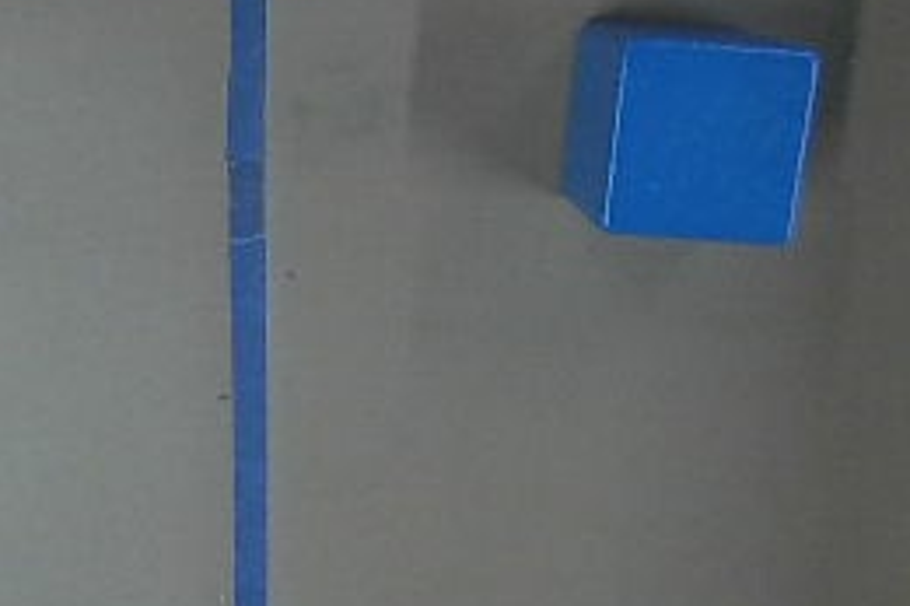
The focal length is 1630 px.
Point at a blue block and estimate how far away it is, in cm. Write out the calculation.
Position in the image: (687, 127)
Edge pixels: (572, 121), (806, 147)
Span in the image = √((806 - 572)² + (147 - 121)²) = 235 px
True span ≈ 6.0 cm
Depth = focal length × true span / span in the image = 1630 × 6.0 / 235 = 41.6 cm
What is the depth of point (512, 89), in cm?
45.0
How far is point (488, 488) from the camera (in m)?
0.48
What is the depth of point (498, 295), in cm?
46.4
